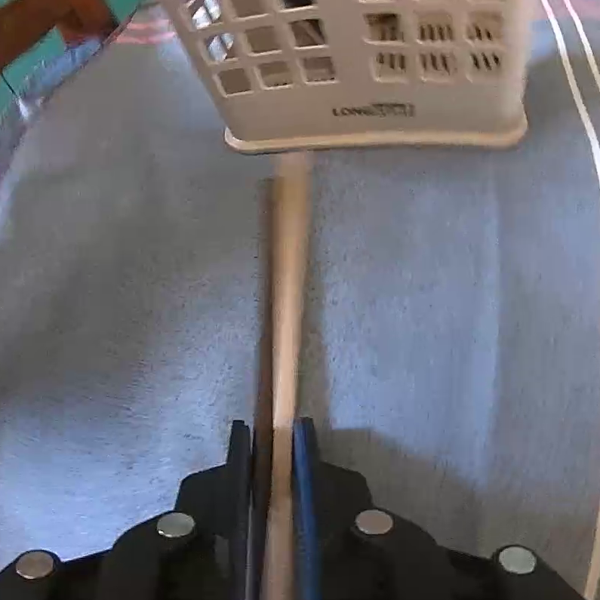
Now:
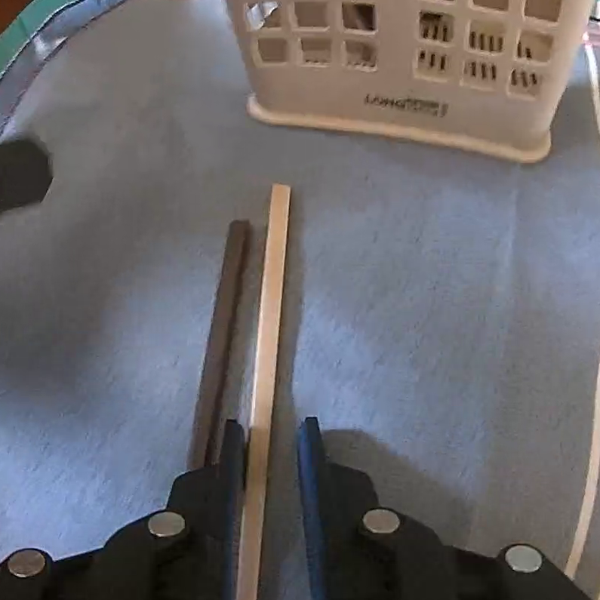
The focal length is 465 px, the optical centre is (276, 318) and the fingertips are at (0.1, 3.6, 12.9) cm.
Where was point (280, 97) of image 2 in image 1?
[252, 126]
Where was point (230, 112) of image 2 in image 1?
[209, 147]
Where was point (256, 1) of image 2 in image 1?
[213, 35]
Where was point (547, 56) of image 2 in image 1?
[500, 34]
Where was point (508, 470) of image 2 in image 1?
[518, 461]
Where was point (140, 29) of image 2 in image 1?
[117, 77]
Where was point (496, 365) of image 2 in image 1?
[494, 355]
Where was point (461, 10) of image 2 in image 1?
[404, 6]
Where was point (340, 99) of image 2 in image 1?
[309, 117]
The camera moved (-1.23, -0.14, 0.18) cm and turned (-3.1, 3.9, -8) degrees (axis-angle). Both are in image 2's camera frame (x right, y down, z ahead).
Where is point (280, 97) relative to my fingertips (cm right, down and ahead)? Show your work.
Match in image 1: (252, 126)
Lens distortion: noticeable, but triangulation still works here
Without the rotation = (252, 126) rotated by (3.1, -3.9, 8) degrees = (249, 91)
Parallax in x = 249 − 280 = -31 px
Pixels from centre = 249 − 276 = -27 px
Depth = (focal length × move right − pixels from centre × move ahead) ÷ parallax = (465 × (-1.23) − (-27) × 0.18) ÷ (-31) = (-571.95 − (-4.86)) ÷ (-31) = -567.09 ÷ (-31) = 18.3 cm
Right of the camera ≈ 0.2 cm
Down from the camera ≈ -9.4 cm
Offset = (right, down, depth) − fingertips = (0.2, -9.4, 18.3) − (0.1, 3.6, 12.9) = (0.1, -13.0, 5.4) cm
Is that point where the fingertips would close? no
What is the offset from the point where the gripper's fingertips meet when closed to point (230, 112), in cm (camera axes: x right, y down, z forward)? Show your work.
Match in image 1: (209, 147)
Lens distortion: noticeable, but triangulation still works here
Without the rotation = (209, 147) rotated by (3.1, -3.9, 8) degrees = (202, 106)
Parallax in x = 202 − 230 = -28 px
Pixels from centre = 202 − 276 = -74 px
Depth = (focal length × move right − pixels from centre × move ahead) ÷ parallax = (465 × (-1.23) − (-74) × 0.18) ÷ (-28) = (-571.95 − (-13.32)) ÷ (-28) = -558.63 ÷ (-28) = 20.0 cm
Right of the camera ≈ -2.1 cm
Down from the camera ≈ -9.6 cm
Offset = (right, down, depth) − fingertips = (-2.1, -9.6, 20.0) − (0.1, 3.6, 12.9) = (-2.2, -13.2, 7.1) cm
Is that point where the fingertips would close? no
